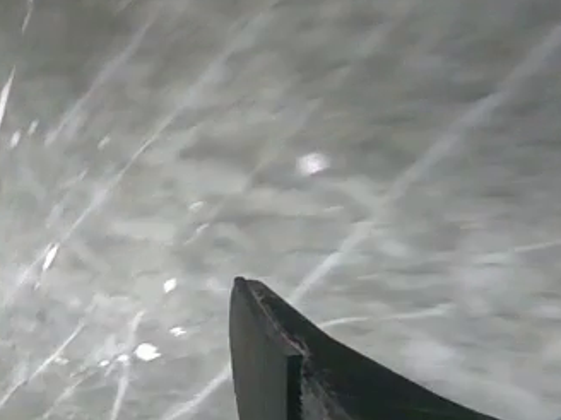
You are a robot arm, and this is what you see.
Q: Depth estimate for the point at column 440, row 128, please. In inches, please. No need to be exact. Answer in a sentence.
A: The point at column 440, row 128 sits 10 in from the camera.
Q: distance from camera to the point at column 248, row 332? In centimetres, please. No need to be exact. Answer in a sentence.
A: The depth of the point at column 248, row 332 is 12 cm.
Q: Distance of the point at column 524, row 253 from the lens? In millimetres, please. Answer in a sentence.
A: Seen from the camera, the point at column 524, row 253 lies at a depth of 259 mm.
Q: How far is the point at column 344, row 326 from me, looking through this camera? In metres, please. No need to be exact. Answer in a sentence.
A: The point at column 344, row 326 appears at a camera distance of 0.27 m.
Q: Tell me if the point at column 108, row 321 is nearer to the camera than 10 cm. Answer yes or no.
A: no
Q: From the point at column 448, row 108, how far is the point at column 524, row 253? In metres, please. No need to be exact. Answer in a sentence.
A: The 3D distance between the point at column 448, row 108 and the point at column 524, row 253 comes to 0.05 m.
